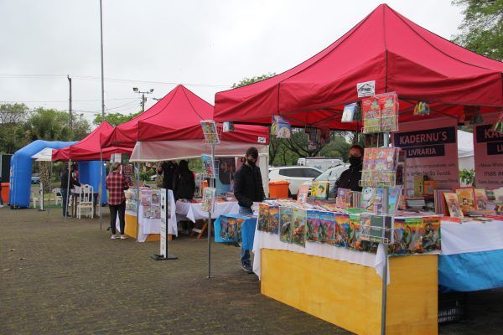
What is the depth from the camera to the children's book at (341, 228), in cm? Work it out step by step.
Edge pixels: (342, 213), (341, 246)
Actual size across the view ≈ 31.5 cm
Apparent size = sqrt((342 - 341)^2 + (246 - 213)^2) = 33 px
Focal length ≈ 490 px
Depth = focal length * actual size / apparent size = 490 * 31.5 / 33 = 467.7 cm
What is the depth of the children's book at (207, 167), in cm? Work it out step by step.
Edge pixels: (205, 154), (210, 177)
Actual size across the view ≈ 34.6 cm
Apparent size = sqrt((210 - 205)^2 + (177 - 154)^2) = 24 px
Depth = focal length * actual size / apparent size = 490 * 34.6 / 24 = 706.4 cm
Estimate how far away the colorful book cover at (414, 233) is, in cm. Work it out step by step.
Edge pixels: (414, 217), (415, 252)
Actual size across the view ≈ 30.3 cm
Apparent size = sqrt((415 - 414)^2 + (252 - 217)^2) = 35 px
Depth = focal length * actual size / apparent size = 490 * 30.3 / 35 = 424.2 cm
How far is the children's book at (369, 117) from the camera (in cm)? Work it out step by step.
Edge pixels: (370, 96), (372, 133)
Actual size across the view ≈ 31.0 cm
Apparent size = sqrt((372 - 370)^2 + (133 - 96)^2) = 37 px
Depth = focal length * actual size / apparent size = 490 * 31.0 / 37 = 410.5 cm
